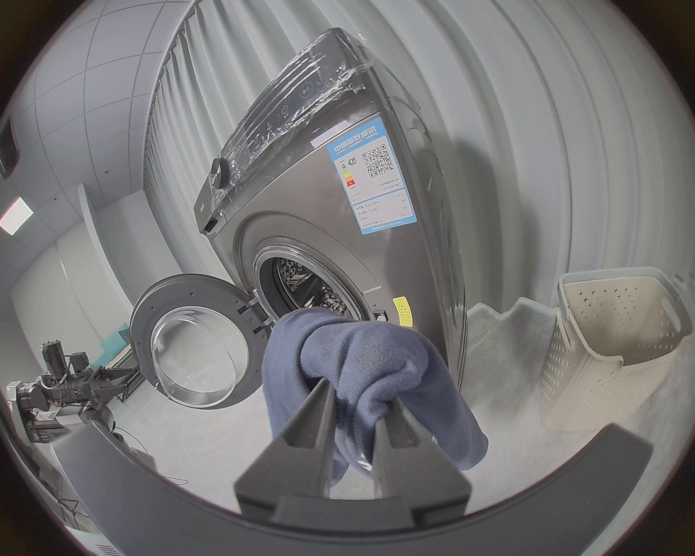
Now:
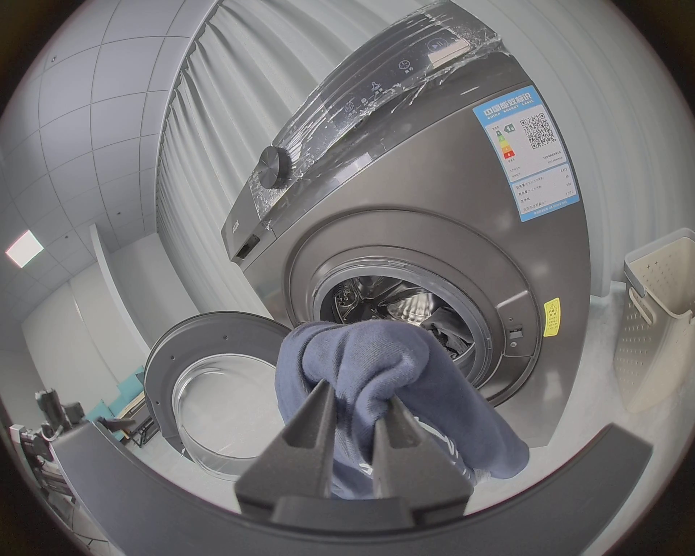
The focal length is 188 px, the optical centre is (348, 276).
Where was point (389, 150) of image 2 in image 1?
[279, 175]
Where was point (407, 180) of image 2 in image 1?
[291, 197]
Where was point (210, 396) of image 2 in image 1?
[179, 339]
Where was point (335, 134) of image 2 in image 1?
[249, 159]
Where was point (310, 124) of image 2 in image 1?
[238, 147]
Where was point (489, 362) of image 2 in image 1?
hidden
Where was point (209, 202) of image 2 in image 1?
[193, 165]
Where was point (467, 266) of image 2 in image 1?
[337, 261]
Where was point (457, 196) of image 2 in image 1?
[321, 212]
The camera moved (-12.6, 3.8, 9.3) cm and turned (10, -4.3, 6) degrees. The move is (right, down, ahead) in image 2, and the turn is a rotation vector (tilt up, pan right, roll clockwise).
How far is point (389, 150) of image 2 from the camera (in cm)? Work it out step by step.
Match in image 1: (279, 175)
Lens distortion: too large to triangulate
Depth ~ 16.1 cm
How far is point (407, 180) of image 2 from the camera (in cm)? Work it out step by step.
Match in image 1: (291, 197)
Lens distortion: too large to triangulate
Depth ~ 16.9 cm
